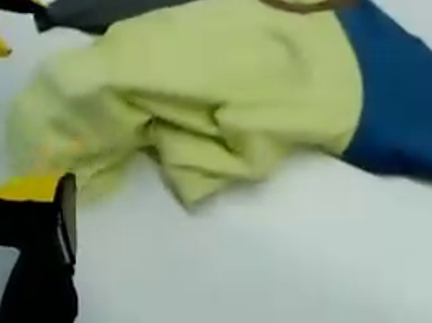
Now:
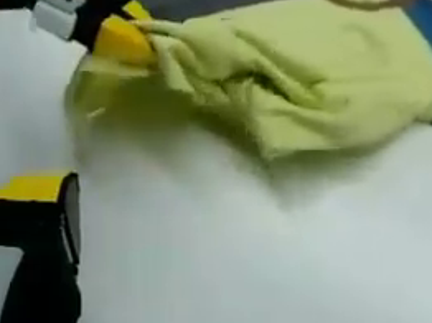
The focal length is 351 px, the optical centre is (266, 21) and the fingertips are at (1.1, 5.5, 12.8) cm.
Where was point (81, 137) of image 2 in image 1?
[20, 155]
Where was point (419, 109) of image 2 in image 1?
[329, 140]
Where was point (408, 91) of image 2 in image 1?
[320, 117]
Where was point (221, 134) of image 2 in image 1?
[133, 158]
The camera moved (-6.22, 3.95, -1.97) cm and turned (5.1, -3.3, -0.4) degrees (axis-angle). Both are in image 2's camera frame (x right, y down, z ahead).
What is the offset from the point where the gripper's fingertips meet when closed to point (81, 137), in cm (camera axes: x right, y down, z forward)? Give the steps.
Match in image 1: (20, 155)
Lens distortion: too large to triangulate
Estimated depth: about 28.6 cm
Right of the camera: about -17.5 cm
Down from the camera: about 11.0 cm
Offset = (right, down, depth) - fingertips = (-17.5, 11.0, 28.6) - (1.1, 5.5, 12.8) = (-18.6, 5.5, 15.8) cm
Would the fingertips close on that exact spot? no
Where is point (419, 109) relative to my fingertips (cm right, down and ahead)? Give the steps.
Match in image 1: (329, 140)
Lens distortion: large, but it mostly cancels out here
With the camera's turn undone = (329, 140) rotated by (-5.1, 3.3, 0.4) degrees = (352, 178)
Shift in y = 178 - 109 = 69 px
Pixels from centre = 178 - 21 = 157 px
Depth = (focal length * move down - pixels from centre * move ahead) / shift = (351 * 3.95 - 157 * (-1.97)) / 69 = (1386.45 - (-309.29)) / 69 = 1695.74 / 69 = 24.6 cm
Right of the camera: about 11.8 cm
Down from the camera: about 6.8 cm
Offset = (right, down, depth) - fingertips = (11.8, 6.8, 24.6) - (1.1, 5.5, 12.8) = (10.7, 1.3, 11.8) cm
Would the fingertips close on that exact spot? no
